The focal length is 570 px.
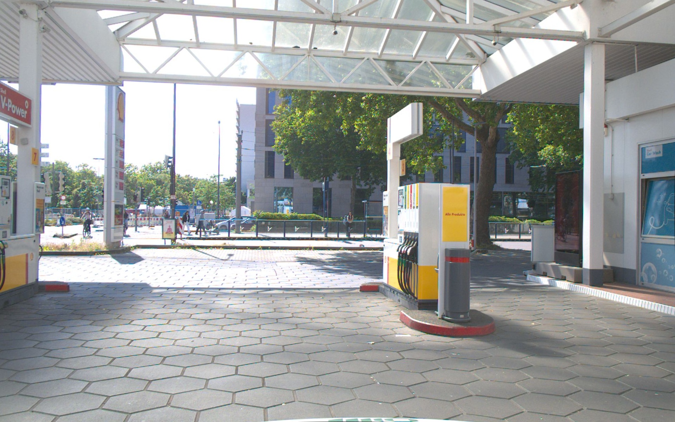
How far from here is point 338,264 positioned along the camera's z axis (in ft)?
59.7

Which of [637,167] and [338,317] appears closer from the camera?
[338,317]

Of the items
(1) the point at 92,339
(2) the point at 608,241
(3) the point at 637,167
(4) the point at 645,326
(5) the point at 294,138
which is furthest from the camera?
(5) the point at 294,138

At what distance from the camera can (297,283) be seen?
12.7 m

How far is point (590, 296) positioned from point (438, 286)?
13.2ft

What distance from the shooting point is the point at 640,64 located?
1347 centimetres

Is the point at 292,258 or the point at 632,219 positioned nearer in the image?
the point at 632,219

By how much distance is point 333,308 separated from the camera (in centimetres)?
917

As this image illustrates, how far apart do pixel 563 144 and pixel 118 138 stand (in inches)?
677

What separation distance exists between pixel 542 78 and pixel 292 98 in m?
14.5

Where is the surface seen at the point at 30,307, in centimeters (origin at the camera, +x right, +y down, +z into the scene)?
(-484, 148, 880)

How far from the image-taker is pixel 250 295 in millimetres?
10606

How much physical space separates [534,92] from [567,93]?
3.29 feet

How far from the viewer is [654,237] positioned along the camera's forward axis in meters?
11.3

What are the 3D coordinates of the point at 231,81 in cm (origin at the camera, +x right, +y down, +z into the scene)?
(-314, -336, 1594)

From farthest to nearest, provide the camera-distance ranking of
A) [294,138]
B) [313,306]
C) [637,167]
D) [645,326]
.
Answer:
[294,138], [637,167], [313,306], [645,326]

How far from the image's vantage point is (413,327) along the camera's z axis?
7714 mm

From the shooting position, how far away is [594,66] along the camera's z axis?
11.8 metres

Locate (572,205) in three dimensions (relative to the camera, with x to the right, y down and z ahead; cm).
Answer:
(527, -5, 1301)

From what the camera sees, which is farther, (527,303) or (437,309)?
(527,303)

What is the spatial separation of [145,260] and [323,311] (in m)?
10.8

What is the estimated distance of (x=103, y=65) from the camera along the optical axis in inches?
554

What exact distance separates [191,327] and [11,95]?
4.83 m
